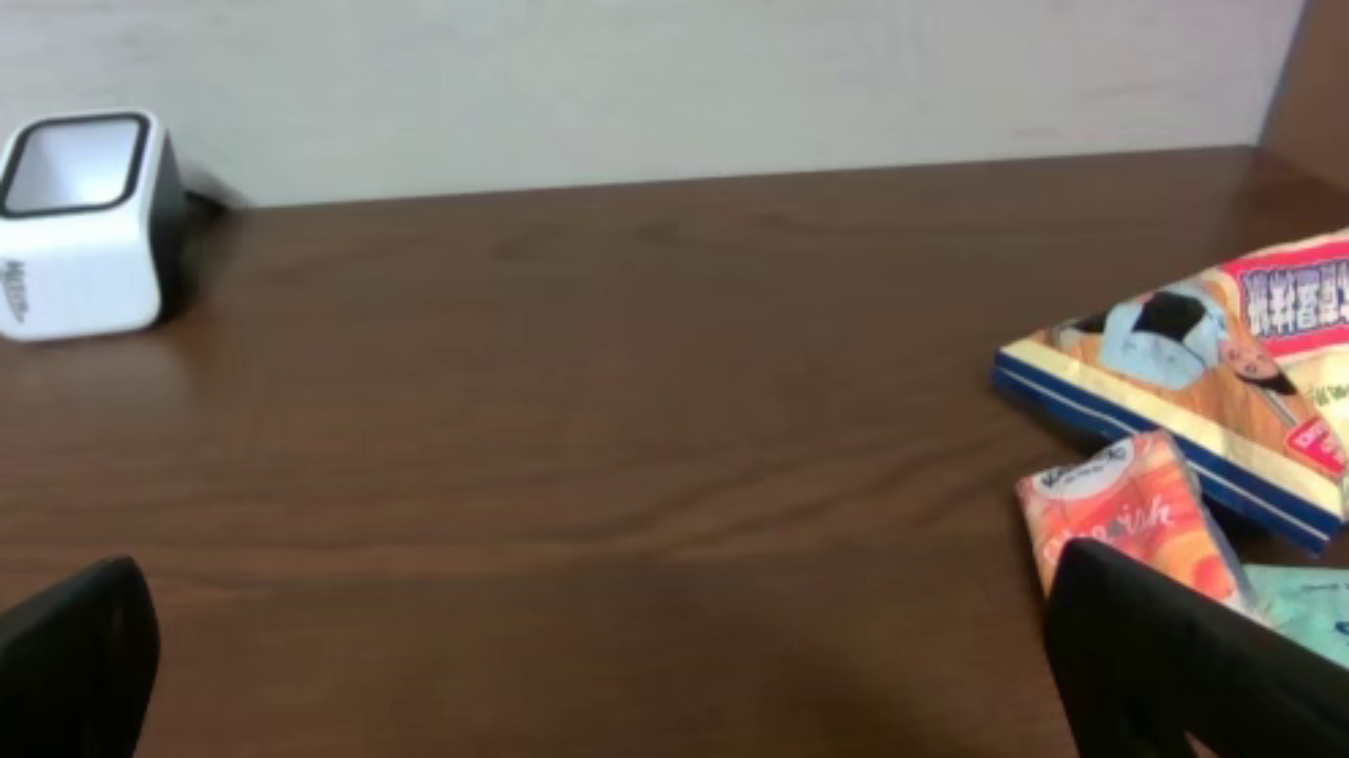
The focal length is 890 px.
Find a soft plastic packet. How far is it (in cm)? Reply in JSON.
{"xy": [1344, 396], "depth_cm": 36.4}
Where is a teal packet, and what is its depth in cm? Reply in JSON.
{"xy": [1344, 612], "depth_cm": 26.4}
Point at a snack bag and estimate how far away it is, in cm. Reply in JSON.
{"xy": [1121, 500], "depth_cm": 30.0}
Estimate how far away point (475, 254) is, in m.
0.53
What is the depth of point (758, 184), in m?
0.60
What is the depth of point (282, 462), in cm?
37.6
